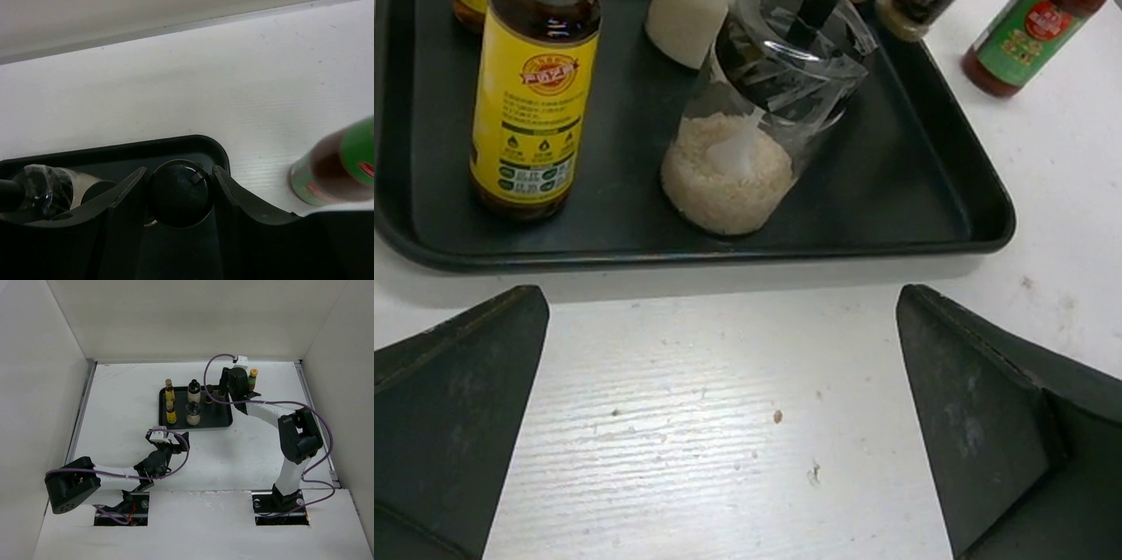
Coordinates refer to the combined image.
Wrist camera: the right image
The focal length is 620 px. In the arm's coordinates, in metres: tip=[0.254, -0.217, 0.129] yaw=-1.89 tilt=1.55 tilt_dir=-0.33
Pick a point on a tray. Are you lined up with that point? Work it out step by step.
Tray: pixel (615, 183)
Going straight down, the gripper lands at: (606, 451)
Error right in the picture ≈ -0.014 m
Error up in the picture ≈ 0.129 m
Picture right, in the arm's axes = (cos(yaw), sin(yaw)) = (cos(-1.89), sin(-1.89)) = (-0.314, -0.949)
Picture up, in the arm's axes = (-sin(yaw), cos(yaw)) = (0.949, -0.314)
Move = error right * picture right + error up * picture up = -0.014 * (-0.314, -0.949) + 0.129 * (0.949, -0.314) = (0.127, -0.027) m
New position = tip + move = (0.254, -0.217) + (0.127, -0.027) = (0.381, -0.244) m
Length of the move = sqrt(0.127^2 + (-0.027)^2) = 0.130 m
Lined up (within 0.02 m)? 0.130 >= 0.02, so no
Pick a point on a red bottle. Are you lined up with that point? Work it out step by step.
Red bottle: pixel (1033, 14)
Going straight down, the gripper lands at: (606, 451)
Error right in the picture ≈ 0.244 m
Error up in the picture ≈ 0.312 m
Picture right, in the arm's axes = (cos(yaw), sin(yaw)) = (cos(-1.89), sin(-1.89)) = (-0.314, -0.949)
Picture up, in the arm's axes = (-sin(yaw), cos(yaw)) = (0.949, -0.314)
Move = error right * picture right + error up * picture up = 0.244 * (-0.314, -0.949) + 0.312 * (0.949, -0.314) = (0.219, -0.330) m
New position = tip + move = (0.254, -0.217) + (0.219, -0.330) = (0.473, -0.547) m
Length of the move = sqrt(0.219^2 + (-0.330)^2) = 0.396 m
Lined up (within 0.02 m)? 0.396 >= 0.02, so no
